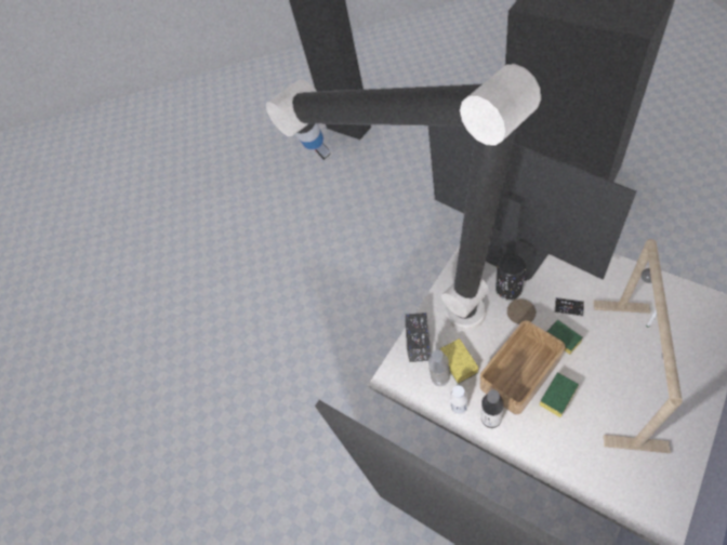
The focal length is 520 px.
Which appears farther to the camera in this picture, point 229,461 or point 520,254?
point 229,461

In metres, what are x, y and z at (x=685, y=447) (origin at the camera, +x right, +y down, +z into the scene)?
(0.822, 0.447, 1.264)

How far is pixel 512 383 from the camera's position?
143.9 cm

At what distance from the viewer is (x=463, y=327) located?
1.535m

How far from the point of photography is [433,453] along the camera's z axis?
2.242 metres

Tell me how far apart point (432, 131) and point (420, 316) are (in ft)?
1.795

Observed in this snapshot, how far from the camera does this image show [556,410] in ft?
4.403

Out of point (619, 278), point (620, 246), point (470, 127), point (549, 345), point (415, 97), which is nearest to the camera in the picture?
point (470, 127)

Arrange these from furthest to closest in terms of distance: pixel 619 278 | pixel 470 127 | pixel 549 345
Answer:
pixel 619 278 → pixel 549 345 → pixel 470 127

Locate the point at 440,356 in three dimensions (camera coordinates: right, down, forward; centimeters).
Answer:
(20.5, 22.2, 136.2)

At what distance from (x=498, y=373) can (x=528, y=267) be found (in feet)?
1.247

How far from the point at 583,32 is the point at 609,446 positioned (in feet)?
5.523

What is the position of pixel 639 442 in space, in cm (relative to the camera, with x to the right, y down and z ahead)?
(68.8, 42.5, 124.2)

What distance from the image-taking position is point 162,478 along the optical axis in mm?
2406

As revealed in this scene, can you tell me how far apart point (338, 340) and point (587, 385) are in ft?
4.773

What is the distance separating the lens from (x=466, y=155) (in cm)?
149.0

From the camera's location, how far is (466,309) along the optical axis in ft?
4.740

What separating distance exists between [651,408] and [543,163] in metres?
0.715

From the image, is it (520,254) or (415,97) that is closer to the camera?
(415,97)

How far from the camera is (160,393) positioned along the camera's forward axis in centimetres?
265.5

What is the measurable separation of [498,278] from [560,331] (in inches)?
9.36

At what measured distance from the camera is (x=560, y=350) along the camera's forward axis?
138.9 cm

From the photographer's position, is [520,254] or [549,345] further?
[520,254]
